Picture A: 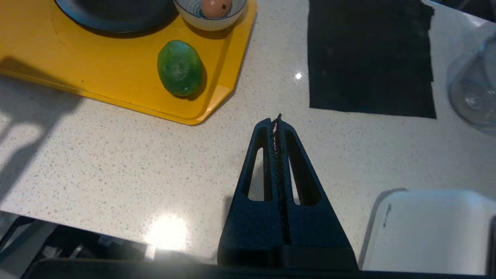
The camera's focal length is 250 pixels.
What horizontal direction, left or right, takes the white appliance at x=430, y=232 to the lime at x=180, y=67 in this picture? left
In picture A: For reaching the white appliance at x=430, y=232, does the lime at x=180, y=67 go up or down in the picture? down
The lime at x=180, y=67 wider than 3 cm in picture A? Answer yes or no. yes
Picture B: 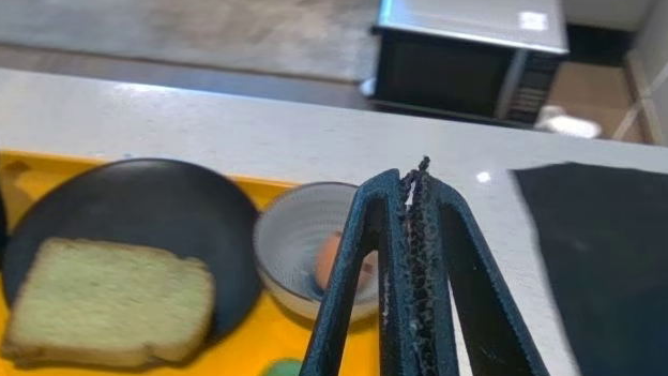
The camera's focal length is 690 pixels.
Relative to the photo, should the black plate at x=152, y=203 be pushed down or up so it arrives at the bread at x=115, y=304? down
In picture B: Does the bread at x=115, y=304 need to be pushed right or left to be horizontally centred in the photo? right
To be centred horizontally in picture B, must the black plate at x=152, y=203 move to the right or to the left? right
